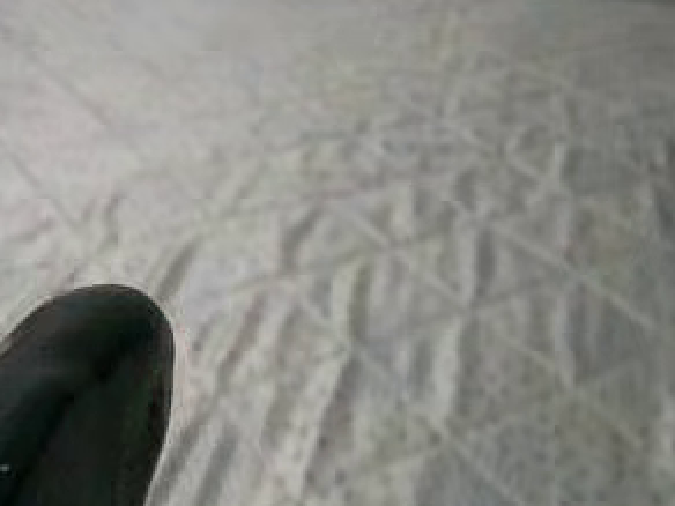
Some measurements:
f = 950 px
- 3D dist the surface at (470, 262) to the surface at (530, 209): 0.105 meters
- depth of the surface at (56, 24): 1.138 meters
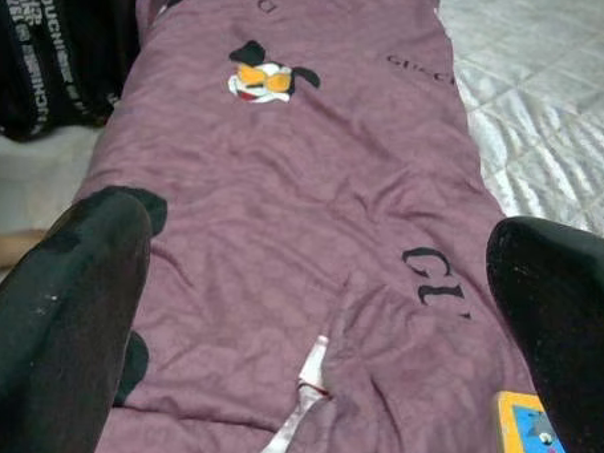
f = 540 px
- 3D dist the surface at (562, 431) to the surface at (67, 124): 1.271 meters
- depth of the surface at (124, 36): 1.083 meters
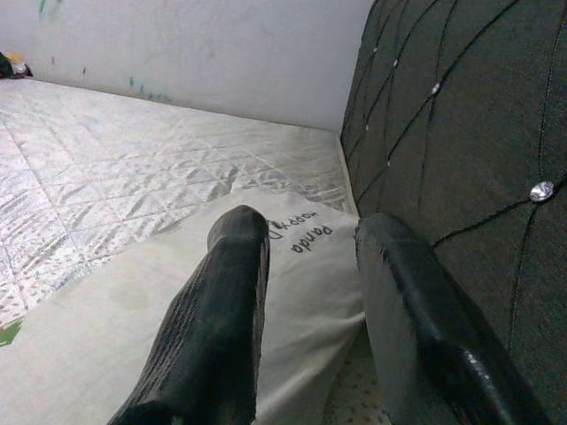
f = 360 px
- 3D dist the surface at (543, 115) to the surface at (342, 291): 0.281 meters
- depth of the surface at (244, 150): 1.134 meters
